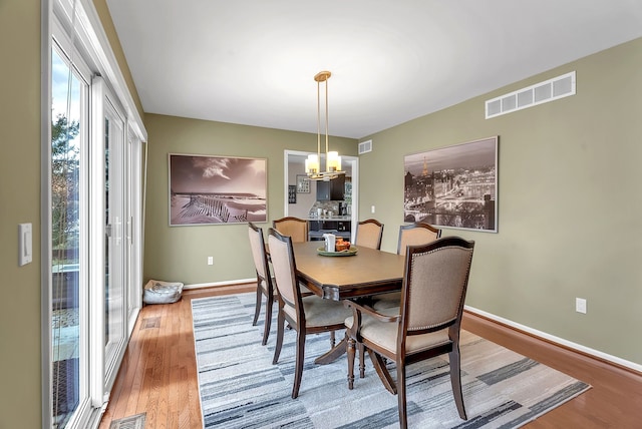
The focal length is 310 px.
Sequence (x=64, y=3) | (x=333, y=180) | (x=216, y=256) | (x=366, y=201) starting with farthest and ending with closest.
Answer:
(x=333, y=180)
(x=366, y=201)
(x=216, y=256)
(x=64, y=3)

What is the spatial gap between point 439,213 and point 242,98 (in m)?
2.71

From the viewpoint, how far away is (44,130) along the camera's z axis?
926mm

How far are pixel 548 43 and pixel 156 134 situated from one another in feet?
13.8

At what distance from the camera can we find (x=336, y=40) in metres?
2.22

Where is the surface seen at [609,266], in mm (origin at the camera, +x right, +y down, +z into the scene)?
(2225, 398, 2359)

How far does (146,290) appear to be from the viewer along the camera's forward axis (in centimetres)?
361

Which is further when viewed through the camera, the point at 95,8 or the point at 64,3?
the point at 95,8

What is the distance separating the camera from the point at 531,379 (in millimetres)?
2102

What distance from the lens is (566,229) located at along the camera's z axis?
2615 millimetres

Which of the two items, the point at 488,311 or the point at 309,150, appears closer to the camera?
the point at 488,311

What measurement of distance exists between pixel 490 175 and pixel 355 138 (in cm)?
263

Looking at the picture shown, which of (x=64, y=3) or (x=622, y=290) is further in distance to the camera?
(x=622, y=290)

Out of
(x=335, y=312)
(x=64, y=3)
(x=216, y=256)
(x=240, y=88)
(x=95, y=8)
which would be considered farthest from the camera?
(x=216, y=256)

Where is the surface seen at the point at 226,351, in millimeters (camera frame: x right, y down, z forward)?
(-772, 1116, 2492)

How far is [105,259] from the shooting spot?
1.94 metres

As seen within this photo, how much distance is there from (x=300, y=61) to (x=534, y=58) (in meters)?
1.91

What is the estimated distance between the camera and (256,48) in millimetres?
2334

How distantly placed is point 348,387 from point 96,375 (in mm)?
1501

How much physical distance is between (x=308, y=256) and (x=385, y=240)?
2.46 m

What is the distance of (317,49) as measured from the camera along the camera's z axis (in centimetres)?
235

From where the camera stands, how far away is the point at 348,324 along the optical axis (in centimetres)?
190

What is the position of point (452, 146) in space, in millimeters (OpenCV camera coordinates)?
(1557, -799, 3609)
